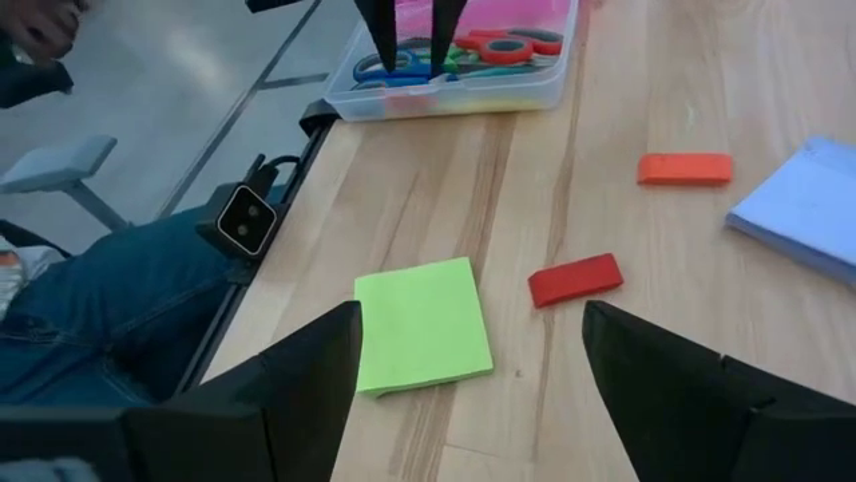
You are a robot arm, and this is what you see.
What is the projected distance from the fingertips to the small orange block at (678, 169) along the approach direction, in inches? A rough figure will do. ~6 inches
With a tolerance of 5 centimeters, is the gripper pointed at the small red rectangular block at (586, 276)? no
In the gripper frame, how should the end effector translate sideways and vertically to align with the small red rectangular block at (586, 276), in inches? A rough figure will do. 3 inches right; 2 inches down
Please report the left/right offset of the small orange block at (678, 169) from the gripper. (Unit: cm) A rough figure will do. 14 centimeters right
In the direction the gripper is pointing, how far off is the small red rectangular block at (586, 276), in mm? ~125 millimeters
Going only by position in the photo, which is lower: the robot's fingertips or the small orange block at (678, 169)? the robot's fingertips
